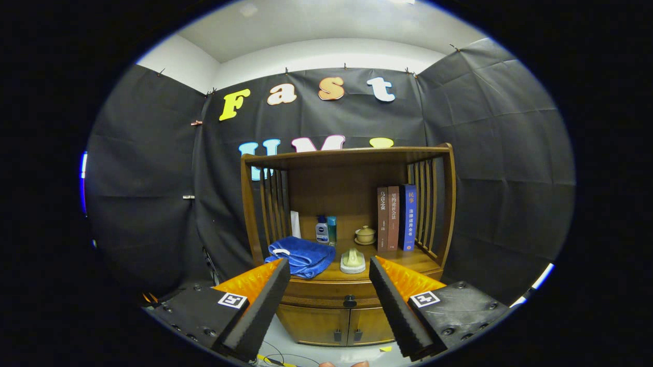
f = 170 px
Question: Ranking point (345, 130) and point (459, 178) by distance from the camera, which comes out farther?
Answer: point (345, 130)

Question: How far do you reckon point (459, 143) is from point (214, 263) (cm)? No need to be exact.
Answer: 216

Question: If you stretched a string from point (459, 178) straight to point (264, 92), how long would it be (cm)? No need to be exact.
Answer: 165

Question: What distance is point (264, 92) from the camera at (cm)? No need to be exact.
Answer: 121

Question: Who is nearer to the camera, point (214, 263) or point (459, 143)?
Answer: point (459, 143)

Question: How far away does point (362, 202) sit from the point where this was shot (cm)? No need to be exact.
Answer: 74

Question: So how far away from us is point (307, 223) in this picture (cm)? No need to be exact.
Answer: 77

Question: how far is it point (345, 130) to point (362, 202)
[cm] No need to be exact.
Answer: 65

